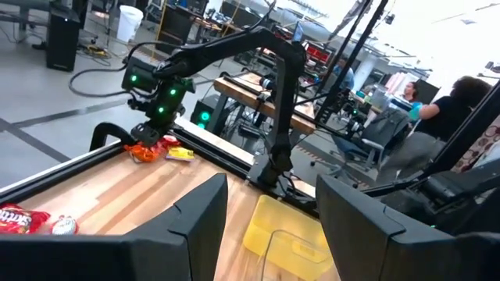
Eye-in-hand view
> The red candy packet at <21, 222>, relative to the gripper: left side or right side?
Left, judging by the image.
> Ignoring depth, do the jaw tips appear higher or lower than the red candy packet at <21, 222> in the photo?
In the photo, the jaw tips appear higher than the red candy packet at <21, 222>.
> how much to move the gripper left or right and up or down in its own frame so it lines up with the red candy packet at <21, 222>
Move the gripper 34.9 cm left and 18.0 cm down.
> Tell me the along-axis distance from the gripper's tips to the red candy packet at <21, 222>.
20.8 cm more.
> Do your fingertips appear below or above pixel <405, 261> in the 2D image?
The fingertips appear above pixel <405, 261> in the 2D image.
